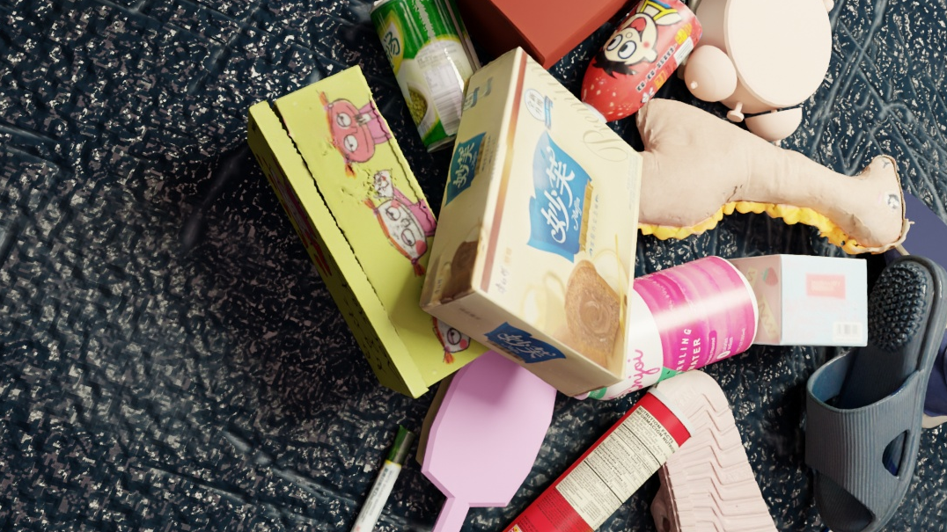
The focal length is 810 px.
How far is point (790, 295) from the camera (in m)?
0.686
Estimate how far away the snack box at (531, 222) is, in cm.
58.6
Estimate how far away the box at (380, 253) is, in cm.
58.7
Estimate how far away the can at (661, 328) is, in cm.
68.0
